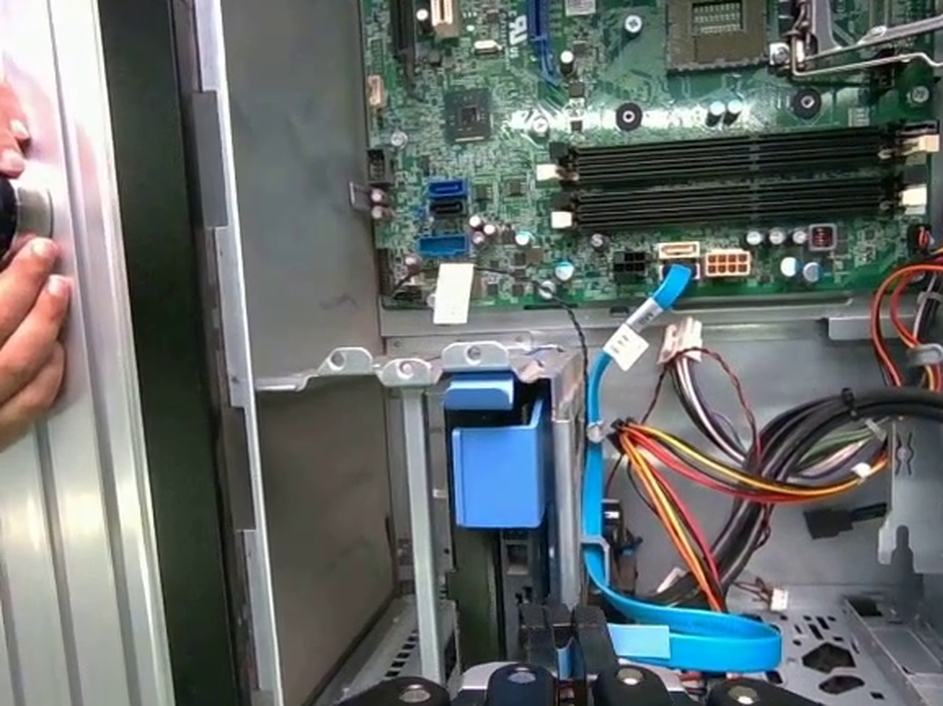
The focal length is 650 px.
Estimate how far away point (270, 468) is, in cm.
20.8
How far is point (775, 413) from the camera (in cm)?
29.8
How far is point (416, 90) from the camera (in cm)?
29.2
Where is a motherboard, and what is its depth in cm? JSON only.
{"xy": [578, 139], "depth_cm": 28.6}
